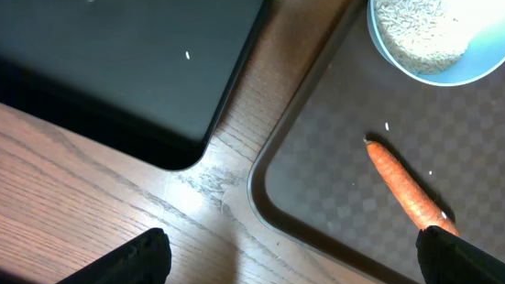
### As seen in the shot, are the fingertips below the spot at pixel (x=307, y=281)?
no

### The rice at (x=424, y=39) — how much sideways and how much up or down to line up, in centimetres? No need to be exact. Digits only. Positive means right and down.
(11, -4)

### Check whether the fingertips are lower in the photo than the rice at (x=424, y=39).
yes

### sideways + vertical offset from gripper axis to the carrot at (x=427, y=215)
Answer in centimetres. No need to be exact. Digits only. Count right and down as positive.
(12, 11)

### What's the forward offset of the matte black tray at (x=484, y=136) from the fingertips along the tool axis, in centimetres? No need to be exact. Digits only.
18

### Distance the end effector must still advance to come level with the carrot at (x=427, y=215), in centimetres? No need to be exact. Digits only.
14

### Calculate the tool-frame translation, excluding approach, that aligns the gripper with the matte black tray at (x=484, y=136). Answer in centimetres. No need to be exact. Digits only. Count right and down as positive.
(18, 5)

